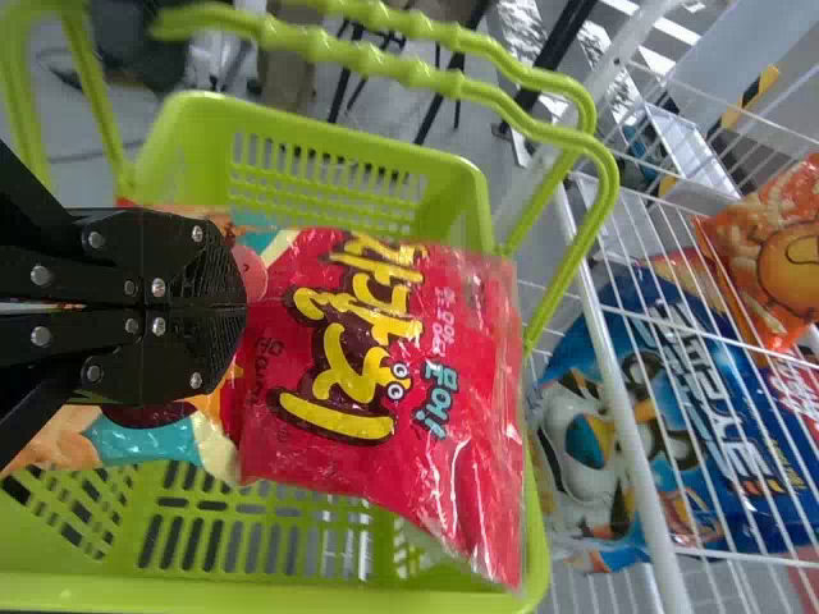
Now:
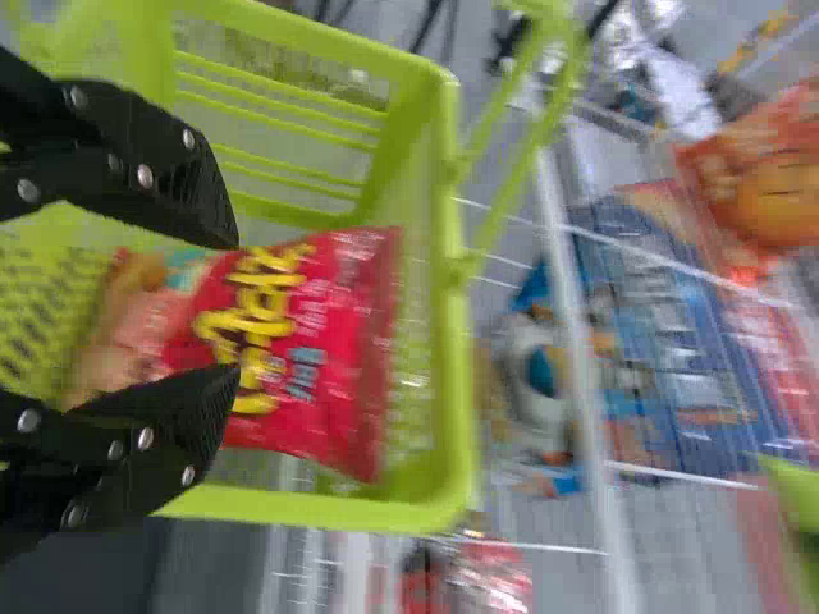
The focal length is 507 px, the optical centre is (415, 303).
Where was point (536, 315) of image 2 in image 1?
[571, 383]
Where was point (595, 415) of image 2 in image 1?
[650, 498]
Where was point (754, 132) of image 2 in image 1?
[772, 204]
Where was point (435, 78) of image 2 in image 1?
[470, 174]
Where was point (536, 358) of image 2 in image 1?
[577, 429]
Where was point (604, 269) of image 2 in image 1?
[634, 339]
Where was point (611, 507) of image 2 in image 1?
[677, 594]
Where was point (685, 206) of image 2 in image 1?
[709, 274]
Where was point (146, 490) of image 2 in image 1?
on the gripper
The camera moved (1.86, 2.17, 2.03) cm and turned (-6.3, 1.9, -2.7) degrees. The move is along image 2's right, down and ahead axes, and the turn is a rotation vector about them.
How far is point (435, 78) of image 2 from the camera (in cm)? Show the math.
In image 1: (470, 174)
Lens distortion: small
Without the rotation = (470, 174) rotated by (6.3, -1.9, 2.7) degrees = (462, 116)
Disparity in y = 116 − 78 = 38 px
Pixels from centre = 116 − 303 = -187 px
Depth = (focal length × move down − pixels from centre × move ahead) ÷ disparity = (507 × 2.17 − (-187) × 2.03) ÷ 38 = (1100.19 − (-379.61)) ÷ 38 = 1479.8 ÷ 38 = 38.9 cm
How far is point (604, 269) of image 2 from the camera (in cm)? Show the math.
In image 1: (634, 339)
Lens distortion: small
Without the rotation = (634, 339) rotated by (6.3, -1.9, 2.7) degrees = (613, 293)
Disparity in y = 293 − 269 = 24 px
Pixels from centre = 293 − 303 = -10 px
Depth = (focal length × move down − pixels from centre × move ahead) ÷ disparity = (507 × 2.17 − (-10) × 2.03) ÷ 24 = (1100.19 − (-20.3)) ÷ 24 = 1120.49 ÷ 24 = 46.7 cm
